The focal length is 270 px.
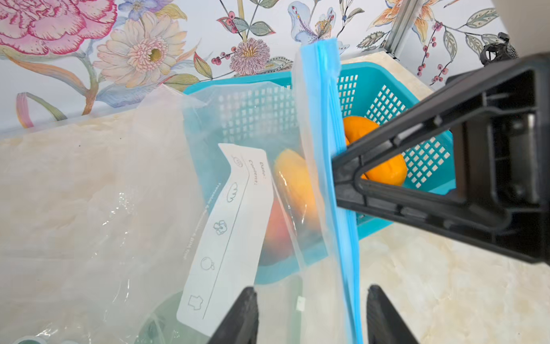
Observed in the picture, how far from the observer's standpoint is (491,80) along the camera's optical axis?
0.236ft

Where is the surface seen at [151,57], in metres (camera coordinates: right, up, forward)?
(-0.198, 0.177, 0.462)

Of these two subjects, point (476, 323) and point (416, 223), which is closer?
point (416, 223)

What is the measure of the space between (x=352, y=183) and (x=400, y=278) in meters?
0.309

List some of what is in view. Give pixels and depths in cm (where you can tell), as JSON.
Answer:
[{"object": "zip-top bag", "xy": [149, 186]}, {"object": "blue zipper strip", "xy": [328, 149], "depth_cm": 10.3}]

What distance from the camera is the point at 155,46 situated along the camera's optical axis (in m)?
0.451

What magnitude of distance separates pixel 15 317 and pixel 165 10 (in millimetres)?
385

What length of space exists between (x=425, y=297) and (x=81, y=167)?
0.485 m

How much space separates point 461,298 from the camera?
34.1 centimetres

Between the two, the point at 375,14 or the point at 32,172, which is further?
the point at 375,14

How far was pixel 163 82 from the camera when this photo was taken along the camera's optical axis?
1.649 feet

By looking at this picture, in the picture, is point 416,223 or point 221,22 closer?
point 416,223

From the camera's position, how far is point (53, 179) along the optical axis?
0.391m

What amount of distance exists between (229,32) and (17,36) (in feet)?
0.901

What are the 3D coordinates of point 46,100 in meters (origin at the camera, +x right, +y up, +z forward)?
(-0.328, 0.100, 0.440)

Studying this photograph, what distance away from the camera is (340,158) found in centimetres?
10.1

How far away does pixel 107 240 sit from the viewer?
13.87 inches

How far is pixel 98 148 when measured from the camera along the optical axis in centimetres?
42.5
